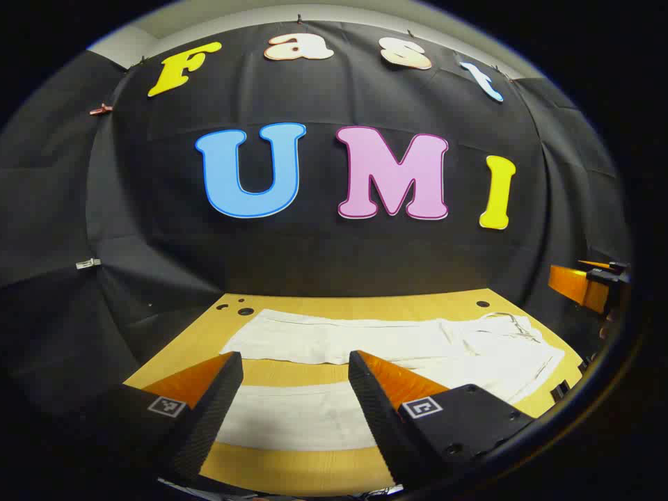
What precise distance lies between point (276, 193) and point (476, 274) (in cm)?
77.8

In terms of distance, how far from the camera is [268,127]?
501 millimetres

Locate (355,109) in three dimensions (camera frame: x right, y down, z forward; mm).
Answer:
(80, -437, 498)

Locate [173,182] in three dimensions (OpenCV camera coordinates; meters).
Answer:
(-0.481, -0.246, 0.524)

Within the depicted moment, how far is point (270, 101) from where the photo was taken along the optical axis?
1.545 feet

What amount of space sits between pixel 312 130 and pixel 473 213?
1.883 feet

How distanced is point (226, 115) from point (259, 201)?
1.041 ft

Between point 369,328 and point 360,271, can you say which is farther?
point 360,271

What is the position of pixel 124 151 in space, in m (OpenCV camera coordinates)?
(-0.703, -0.414, 0.433)

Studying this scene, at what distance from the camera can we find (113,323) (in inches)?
17.65

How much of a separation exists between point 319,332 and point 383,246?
1.091 ft

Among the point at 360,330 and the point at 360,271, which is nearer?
the point at 360,330

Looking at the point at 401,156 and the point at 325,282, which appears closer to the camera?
the point at 401,156

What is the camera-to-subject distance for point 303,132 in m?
0.516

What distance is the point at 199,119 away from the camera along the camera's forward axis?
45.9 centimetres

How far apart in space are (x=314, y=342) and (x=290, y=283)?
28.0 cm

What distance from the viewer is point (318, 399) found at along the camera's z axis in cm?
30.9

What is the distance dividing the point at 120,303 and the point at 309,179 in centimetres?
81.5

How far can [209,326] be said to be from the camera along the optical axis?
538 millimetres

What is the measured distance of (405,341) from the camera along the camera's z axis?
0.479 m

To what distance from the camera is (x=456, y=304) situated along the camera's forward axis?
2.265ft
